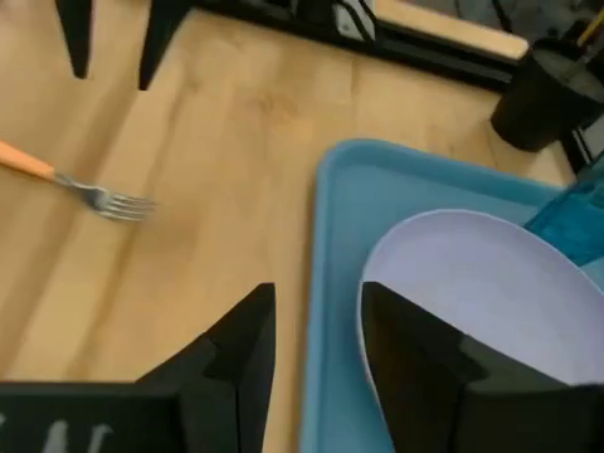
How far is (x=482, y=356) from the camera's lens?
6.7 cm

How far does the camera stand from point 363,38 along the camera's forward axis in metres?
0.529

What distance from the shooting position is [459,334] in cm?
7.6

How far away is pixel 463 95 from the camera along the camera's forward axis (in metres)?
0.552

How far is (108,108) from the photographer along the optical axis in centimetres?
37.6

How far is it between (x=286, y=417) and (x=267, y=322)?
8.69 inches

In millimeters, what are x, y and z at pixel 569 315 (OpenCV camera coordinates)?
(234, 78, 371)

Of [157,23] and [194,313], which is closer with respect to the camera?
[157,23]

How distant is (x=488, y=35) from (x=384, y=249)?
1.638 ft

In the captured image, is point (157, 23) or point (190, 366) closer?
point (190, 366)

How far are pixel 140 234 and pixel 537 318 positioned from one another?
34.8 centimetres

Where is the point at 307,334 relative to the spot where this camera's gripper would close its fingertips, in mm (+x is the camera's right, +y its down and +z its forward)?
(0, 58, 181)

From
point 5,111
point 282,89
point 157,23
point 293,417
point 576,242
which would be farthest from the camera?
point 282,89

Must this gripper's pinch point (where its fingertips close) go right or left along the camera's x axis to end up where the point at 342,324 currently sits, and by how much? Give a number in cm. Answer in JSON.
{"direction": "right", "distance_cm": 2.7}

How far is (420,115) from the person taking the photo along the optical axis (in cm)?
50.1

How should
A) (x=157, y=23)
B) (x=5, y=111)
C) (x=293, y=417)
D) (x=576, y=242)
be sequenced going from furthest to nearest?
1. (x=576, y=242)
2. (x=5, y=111)
3. (x=293, y=417)
4. (x=157, y=23)

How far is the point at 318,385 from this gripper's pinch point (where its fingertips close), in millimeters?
184

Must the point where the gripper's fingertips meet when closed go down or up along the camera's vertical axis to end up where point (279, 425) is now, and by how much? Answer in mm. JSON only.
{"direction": "down", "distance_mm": 114}

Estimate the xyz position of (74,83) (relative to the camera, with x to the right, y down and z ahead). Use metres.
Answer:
(-0.221, -0.139, 0.381)

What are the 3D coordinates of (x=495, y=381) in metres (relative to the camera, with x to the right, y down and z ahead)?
(0.027, 0.022, 0.059)

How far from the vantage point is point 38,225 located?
29.6 cm

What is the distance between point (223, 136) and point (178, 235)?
12.1 cm

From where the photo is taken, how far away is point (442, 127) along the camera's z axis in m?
0.500

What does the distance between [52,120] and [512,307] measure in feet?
1.455

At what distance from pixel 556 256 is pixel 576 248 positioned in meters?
0.031

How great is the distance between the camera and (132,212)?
1.064ft

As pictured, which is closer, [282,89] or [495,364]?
[495,364]
